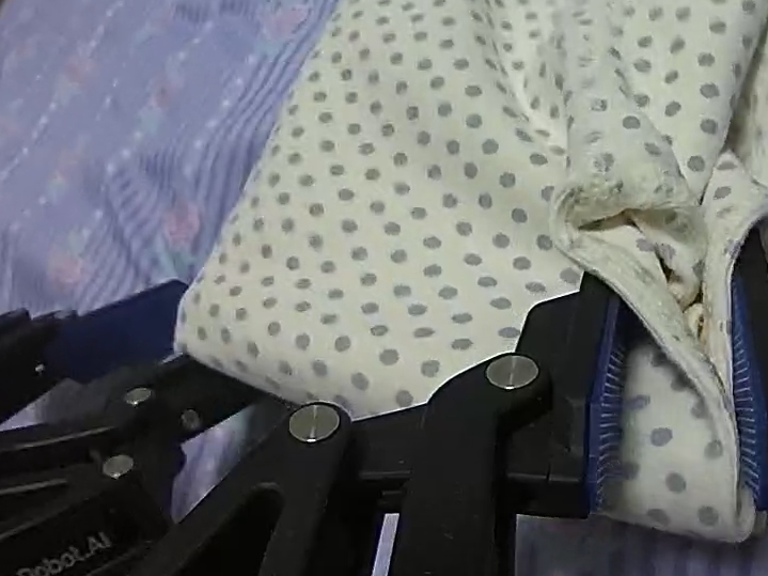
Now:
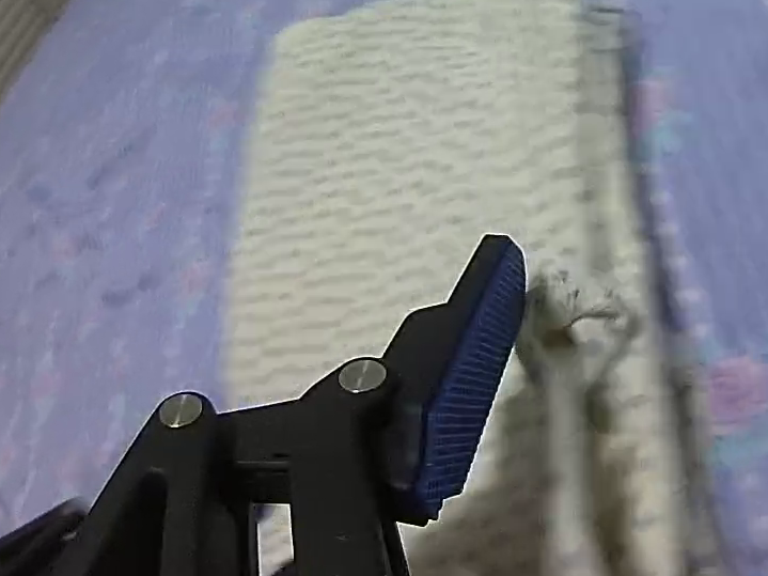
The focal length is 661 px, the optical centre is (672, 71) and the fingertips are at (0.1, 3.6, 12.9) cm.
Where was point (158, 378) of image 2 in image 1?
[211, 109]
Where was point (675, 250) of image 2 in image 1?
out of view
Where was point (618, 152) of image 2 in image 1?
out of view
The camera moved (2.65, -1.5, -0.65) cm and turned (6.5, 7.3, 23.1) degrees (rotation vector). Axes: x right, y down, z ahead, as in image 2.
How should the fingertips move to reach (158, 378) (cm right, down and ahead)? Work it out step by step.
Same point in image 1: (211, 109)
Lens distortion: too large to triangulate
Depth by eye ≈ 17.2 cm
Right of the camera ≈ -19.5 cm
Down from the camera ≈ 11.6 cm
From the fingertips = (right, down, depth) − fingertips = (-19.5, 11.6, 17.2) − (0.1, 3.6, 12.9) = (-19.6, 8.0, 4.3) cm
Is that point where the fingertips would close? no
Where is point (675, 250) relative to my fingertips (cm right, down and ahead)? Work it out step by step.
Same point in image 1: out of view, so can't triangulate
Depth by eye ≈ 15.6 cm
Right of the camera = (x − centre x) × depth ÷ focal length = (675 − 672) × 15.6 ÷ 661 = 0.1 cm
Down from the camera = (y − centre y) × depth ÷ focal length = (250 − 71) × 15.6 ÷ 661 = 4.2 cm
From the fingertips = (right, down, depth) − fingertips = (0.1, 4.2, 15.6) − (0.1, 3.6, 12.9) = (0.0, 0.6, 2.7) cm
Is that point where the fingertips would close? no
